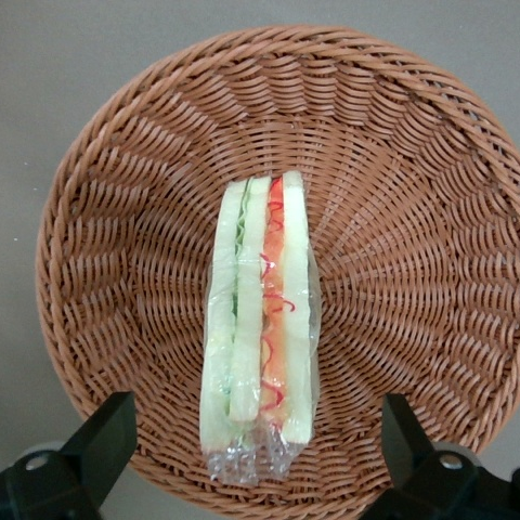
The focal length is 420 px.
- fingers -> the basket at pixel (431, 271): lateral, vertical, depth? Use inches.
- Roughly 4.0 inches right, 1.2 inches up and 4.5 inches forward.
- Report fingertip-to-sandwich at pixel (260, 325) range. Use inches.
- My estimate: 1.5 inches.
